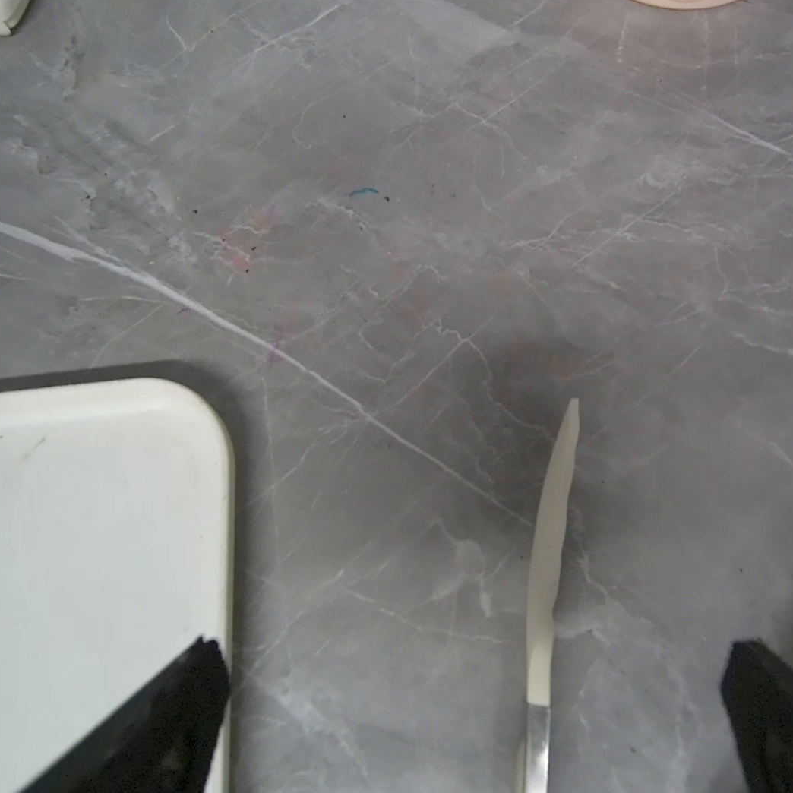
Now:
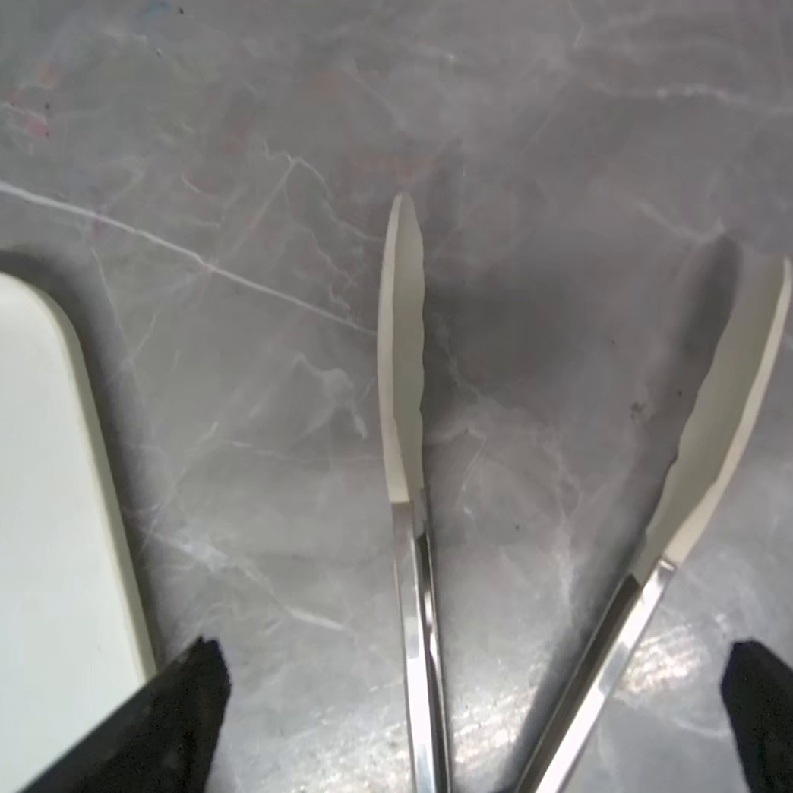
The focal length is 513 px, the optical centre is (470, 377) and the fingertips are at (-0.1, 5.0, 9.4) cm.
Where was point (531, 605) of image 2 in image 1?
out of view
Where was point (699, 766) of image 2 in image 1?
out of view
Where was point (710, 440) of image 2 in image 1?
out of view
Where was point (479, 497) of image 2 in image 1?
[596, 706]
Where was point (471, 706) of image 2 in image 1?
out of view
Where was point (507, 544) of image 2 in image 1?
[620, 766]
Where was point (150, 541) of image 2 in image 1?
[247, 685]
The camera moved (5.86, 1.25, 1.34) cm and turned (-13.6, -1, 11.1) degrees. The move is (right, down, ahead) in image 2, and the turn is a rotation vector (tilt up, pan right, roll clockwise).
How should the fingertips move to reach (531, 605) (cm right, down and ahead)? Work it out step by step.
Same point in image 1: out of view, so can't triangulate
Depth ≈ 17.6 cm
Right of the camera ≈ 2.1 cm
Down from the camera ≈ 7.4 cm
Offset = (right, down, depth) − fingertips = (2.1, 7.4, 17.6) − (-0.1, 5.0, 9.4) = (2.2, 2.4, 8.2) cm
Between the fingers? no
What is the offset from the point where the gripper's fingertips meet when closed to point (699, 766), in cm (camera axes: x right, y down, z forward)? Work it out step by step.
Same point in image 1: out of view, so can't triangulate
Depth ≈ 17.0 cm
Right of the camera ≈ 7.6 cm
Down from the camera ≈ 12.2 cm
Offset = (right, down, depth) − fingertips = (7.6, 12.2, 17.0) − (-0.1, 5.0, 9.4) = (7.7, 7.2, 7.6) cm
Between the fingers? no
